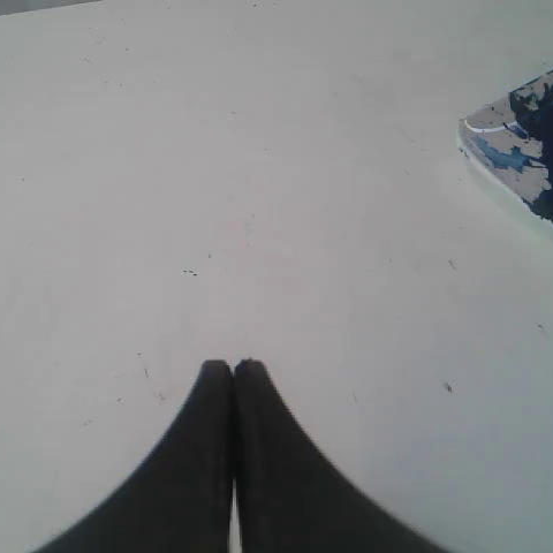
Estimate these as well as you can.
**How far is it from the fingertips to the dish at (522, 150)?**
29.7 centimeters

